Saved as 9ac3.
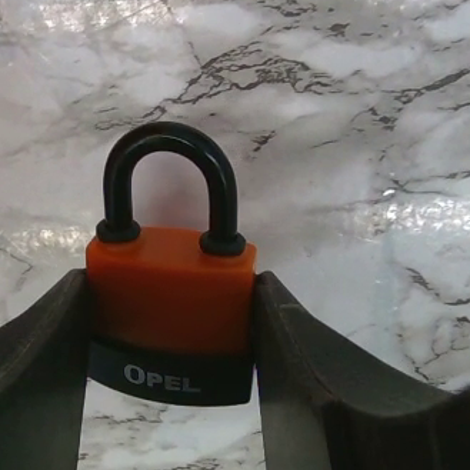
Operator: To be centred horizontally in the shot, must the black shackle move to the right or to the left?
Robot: right
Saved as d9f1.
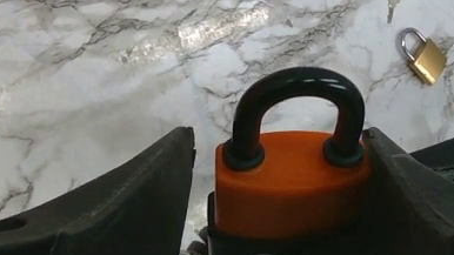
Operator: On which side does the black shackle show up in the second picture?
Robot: right
